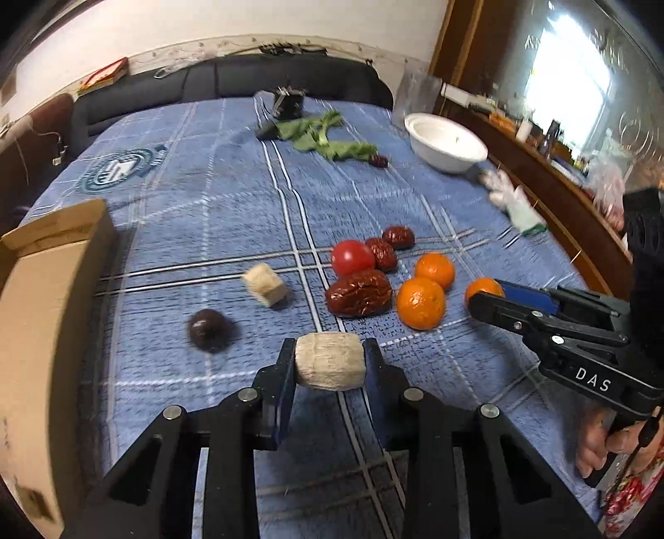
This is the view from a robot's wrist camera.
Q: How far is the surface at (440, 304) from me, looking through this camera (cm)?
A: Maybe 15.5 cm.
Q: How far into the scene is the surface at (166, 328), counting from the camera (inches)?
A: Somewhere near 5.4 in.
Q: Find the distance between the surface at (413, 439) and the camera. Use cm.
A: The surface at (413, 439) sits about 6.2 cm away.
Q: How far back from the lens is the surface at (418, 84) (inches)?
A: It's roughly 14.5 in from the lens.
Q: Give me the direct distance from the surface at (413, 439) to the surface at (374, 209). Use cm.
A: ~22.2 cm
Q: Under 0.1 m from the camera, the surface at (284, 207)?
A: No
